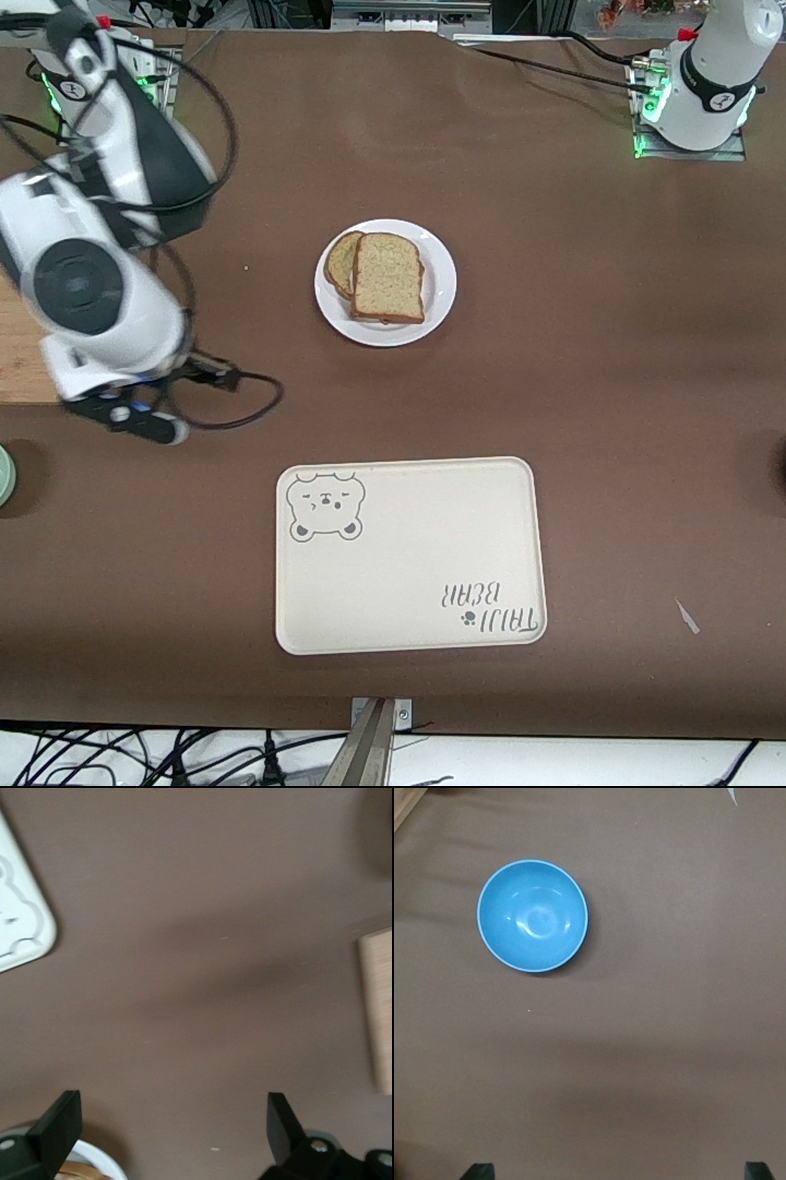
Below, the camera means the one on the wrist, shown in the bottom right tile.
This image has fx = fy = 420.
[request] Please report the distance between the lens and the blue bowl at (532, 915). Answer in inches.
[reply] 21.6 in
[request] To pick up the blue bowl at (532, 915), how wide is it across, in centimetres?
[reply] 13.5 cm
